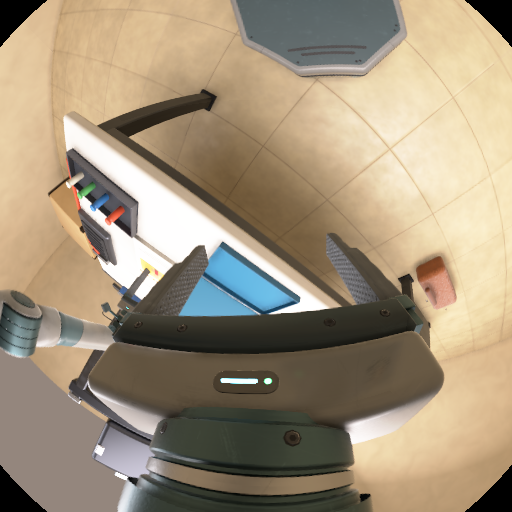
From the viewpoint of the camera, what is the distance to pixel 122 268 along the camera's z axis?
0.888m

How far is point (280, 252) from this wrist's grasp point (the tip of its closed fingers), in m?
0.334

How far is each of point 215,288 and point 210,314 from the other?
0.074m

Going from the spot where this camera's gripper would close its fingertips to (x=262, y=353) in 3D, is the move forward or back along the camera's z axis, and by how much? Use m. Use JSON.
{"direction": "back", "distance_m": 0.146}

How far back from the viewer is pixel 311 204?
1083 millimetres

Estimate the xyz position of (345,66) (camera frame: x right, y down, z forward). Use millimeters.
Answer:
(272, -576, 363)

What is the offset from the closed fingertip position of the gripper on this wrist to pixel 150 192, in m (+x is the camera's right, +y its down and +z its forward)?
(-0.238, -0.130, 0.166)

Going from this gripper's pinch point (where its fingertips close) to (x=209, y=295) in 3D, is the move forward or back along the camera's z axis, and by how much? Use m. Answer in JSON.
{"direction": "forward", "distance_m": 0.311}

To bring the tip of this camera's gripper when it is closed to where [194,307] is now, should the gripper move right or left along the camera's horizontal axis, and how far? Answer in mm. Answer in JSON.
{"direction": "left", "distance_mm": 176}

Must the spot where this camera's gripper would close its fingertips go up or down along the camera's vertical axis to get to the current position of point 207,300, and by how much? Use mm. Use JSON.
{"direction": "down", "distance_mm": 127}

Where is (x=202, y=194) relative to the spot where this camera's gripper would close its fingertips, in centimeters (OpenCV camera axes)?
(-14.8, -15.1, 27.5)

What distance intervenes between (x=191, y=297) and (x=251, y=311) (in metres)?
0.172

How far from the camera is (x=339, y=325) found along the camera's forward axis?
66mm

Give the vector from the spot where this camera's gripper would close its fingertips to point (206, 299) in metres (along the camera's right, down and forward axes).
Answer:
(-0.144, 0.125, 0.309)

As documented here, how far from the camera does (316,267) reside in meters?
1.443

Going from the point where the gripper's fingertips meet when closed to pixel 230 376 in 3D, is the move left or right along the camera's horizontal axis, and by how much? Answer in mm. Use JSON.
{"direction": "left", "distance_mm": 18}

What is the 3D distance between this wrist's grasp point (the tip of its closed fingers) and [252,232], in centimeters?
31.3

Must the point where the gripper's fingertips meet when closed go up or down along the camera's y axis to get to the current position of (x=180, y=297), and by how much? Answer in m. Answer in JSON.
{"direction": "down", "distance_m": 0.039}

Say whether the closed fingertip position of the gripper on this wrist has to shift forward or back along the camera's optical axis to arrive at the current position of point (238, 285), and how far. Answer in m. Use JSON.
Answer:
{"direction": "forward", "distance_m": 0.298}

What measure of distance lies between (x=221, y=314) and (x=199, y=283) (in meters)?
0.105
